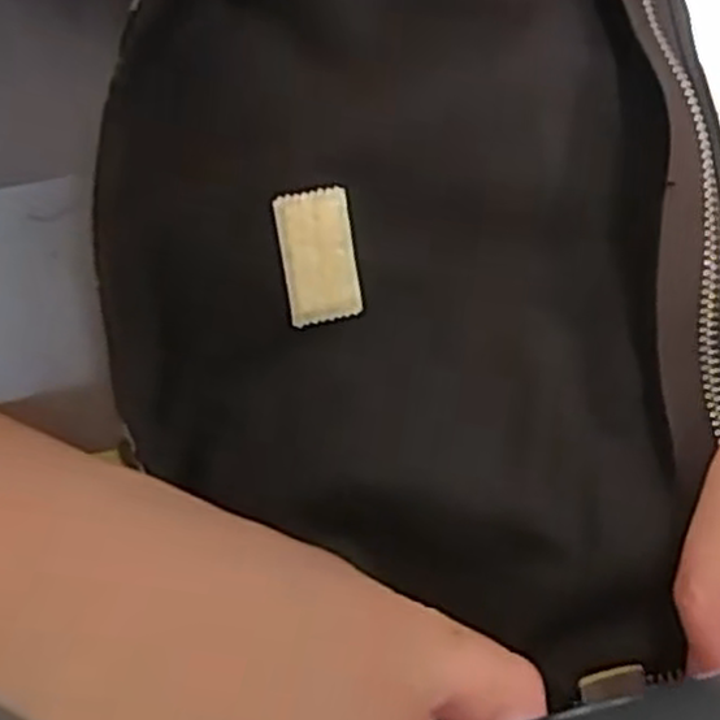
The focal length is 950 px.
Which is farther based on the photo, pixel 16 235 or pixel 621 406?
pixel 16 235

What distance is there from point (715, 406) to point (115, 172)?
163 mm

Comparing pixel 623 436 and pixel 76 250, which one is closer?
pixel 623 436

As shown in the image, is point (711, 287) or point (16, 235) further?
point (16, 235)

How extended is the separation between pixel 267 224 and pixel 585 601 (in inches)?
4.69

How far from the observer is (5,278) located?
0.853ft

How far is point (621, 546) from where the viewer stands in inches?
9.03

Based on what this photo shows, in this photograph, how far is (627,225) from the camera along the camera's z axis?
0.239m

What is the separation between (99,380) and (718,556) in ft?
0.521

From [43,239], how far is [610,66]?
156 millimetres

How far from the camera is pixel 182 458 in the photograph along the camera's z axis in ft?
0.793

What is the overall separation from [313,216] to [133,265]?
4.5 centimetres

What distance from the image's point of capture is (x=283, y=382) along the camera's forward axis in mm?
243

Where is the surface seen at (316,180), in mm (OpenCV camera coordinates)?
(-10, -45, 237)

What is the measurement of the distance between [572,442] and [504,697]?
0.061m

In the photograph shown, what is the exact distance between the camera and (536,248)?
0.239 metres

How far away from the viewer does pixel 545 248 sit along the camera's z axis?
0.784ft

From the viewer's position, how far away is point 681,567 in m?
0.215

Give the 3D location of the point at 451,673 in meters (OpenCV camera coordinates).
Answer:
(0.020, 0.066, 0.207)

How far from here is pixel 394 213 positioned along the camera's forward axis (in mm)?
240

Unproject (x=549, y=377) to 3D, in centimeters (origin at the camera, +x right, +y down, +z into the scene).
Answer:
(4.8, 0.4, 23.7)
